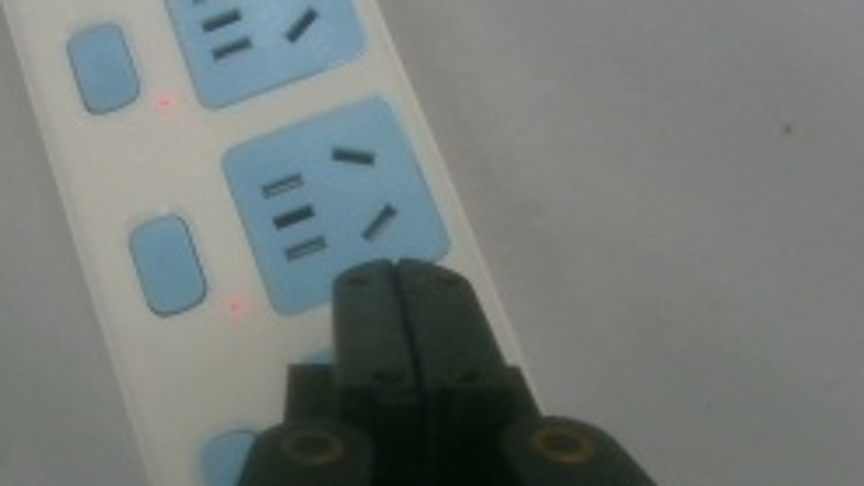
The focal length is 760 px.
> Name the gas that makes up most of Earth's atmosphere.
Nitrogen makes up most of Earth's atmosphere.
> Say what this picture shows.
The picture shows a black gripper over a white and blue power strip on a grey surface.
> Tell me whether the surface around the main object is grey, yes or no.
Yes, the surface is grey.
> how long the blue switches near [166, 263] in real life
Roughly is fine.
2 centimeters
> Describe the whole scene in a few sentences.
A white power strip with light blue socket panels and light blue switches lies at an angle on a plain grey surface. Small red lights glow near the switches. A dark gripper with its two fingers close together reaches in from the bottom of the view.
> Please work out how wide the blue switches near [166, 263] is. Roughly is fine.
1 centimeter
